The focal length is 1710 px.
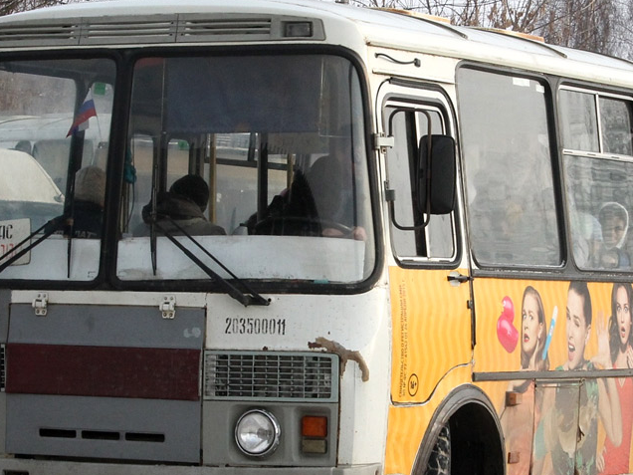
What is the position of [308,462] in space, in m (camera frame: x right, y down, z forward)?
(-0.04, 0.95, 7.18)

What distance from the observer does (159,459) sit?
7302mm

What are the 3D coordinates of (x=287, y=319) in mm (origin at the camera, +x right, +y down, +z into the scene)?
(-124, 344, 7218)

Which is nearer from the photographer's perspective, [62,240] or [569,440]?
[62,240]

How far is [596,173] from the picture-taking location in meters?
9.52

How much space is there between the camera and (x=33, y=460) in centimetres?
747

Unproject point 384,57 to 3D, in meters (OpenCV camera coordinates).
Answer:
(0.30, -0.80, 7.63)

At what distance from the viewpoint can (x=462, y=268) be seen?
8.06 meters

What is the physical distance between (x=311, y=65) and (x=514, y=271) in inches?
69.6

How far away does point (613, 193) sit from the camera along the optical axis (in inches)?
380

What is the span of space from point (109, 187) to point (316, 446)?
57.8 inches

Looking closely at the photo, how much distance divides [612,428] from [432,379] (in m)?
2.10

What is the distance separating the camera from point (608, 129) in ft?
31.9

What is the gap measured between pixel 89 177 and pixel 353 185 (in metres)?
1.19

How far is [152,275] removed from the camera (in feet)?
24.3

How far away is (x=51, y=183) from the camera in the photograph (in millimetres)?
7658

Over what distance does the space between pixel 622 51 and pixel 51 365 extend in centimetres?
6790

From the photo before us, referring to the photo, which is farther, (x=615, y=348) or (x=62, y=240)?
(x=615, y=348)

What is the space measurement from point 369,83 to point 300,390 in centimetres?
138

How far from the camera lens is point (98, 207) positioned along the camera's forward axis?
755 centimetres
